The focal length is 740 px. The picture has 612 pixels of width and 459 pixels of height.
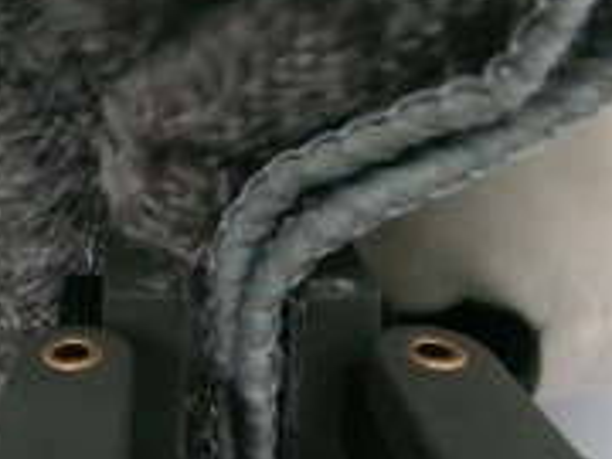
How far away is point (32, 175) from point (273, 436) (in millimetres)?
50

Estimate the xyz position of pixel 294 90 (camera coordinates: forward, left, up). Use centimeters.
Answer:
(8.3, 0.2, 1.5)

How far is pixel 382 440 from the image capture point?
7.5 centimetres

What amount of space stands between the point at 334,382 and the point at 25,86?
57 millimetres

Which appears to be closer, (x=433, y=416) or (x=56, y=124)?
(x=433, y=416)

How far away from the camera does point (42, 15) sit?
0.293ft

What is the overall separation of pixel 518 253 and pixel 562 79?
0.092 ft

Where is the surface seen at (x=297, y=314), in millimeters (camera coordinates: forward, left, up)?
(81, 1, -9)

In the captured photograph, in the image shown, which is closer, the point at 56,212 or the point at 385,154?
the point at 385,154

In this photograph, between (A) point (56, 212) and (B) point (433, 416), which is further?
(A) point (56, 212)

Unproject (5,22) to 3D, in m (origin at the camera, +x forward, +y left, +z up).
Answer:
(0.091, 0.039, 0.027)

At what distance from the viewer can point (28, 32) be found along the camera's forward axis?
91 mm

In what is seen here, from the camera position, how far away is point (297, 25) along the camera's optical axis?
0.265 feet

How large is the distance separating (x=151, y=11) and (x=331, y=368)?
45 millimetres

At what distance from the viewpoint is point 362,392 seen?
0.078 meters

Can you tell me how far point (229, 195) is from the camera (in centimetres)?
8.5

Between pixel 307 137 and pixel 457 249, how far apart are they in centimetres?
2.8

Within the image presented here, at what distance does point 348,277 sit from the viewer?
8.1 centimetres

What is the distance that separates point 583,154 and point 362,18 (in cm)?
3.6

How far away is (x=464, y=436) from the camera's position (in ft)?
0.212

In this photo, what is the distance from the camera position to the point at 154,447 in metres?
0.078
